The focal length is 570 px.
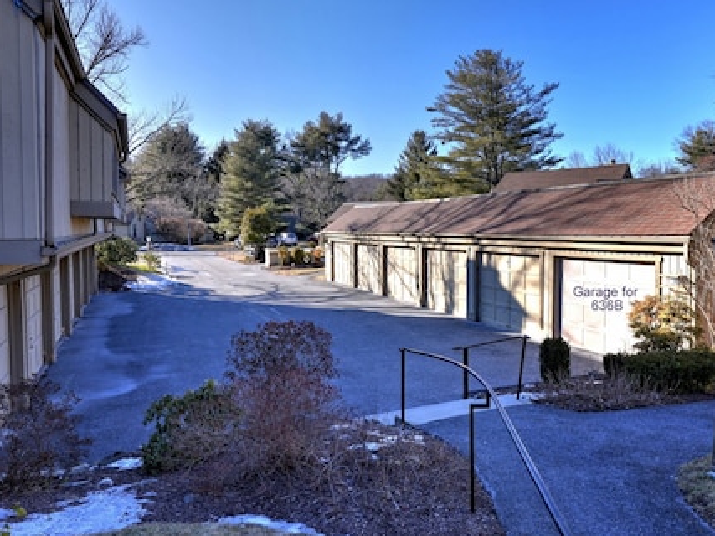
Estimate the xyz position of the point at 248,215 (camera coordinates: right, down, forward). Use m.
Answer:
(-7.87, -3.90, 43.71)

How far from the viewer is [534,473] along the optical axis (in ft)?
9.25

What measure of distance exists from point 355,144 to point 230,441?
183ft

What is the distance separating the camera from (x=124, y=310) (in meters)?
20.9

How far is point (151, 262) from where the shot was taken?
36.7 metres

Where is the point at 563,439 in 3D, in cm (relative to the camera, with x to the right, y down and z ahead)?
(230, 192, 615)

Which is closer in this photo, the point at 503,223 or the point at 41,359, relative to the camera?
the point at 41,359

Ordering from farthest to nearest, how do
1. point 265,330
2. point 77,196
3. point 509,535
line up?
point 77,196
point 265,330
point 509,535

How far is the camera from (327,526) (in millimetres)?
4298

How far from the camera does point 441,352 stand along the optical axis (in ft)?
44.8

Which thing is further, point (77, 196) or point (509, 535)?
point (77, 196)

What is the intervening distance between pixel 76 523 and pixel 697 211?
1133 centimetres

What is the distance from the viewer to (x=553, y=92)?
39.5 m

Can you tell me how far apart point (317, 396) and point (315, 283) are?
2507 cm

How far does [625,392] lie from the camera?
313 inches

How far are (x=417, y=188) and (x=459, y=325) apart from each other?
30796 mm

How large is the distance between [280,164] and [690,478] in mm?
57204

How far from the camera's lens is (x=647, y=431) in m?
6.35

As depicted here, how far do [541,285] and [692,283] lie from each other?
174 inches

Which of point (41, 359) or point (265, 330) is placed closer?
point (265, 330)

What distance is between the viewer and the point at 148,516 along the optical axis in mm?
4668

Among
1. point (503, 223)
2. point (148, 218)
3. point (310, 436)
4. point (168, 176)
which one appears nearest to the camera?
point (310, 436)

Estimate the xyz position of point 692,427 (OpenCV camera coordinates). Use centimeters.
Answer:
(402, 192, 644)
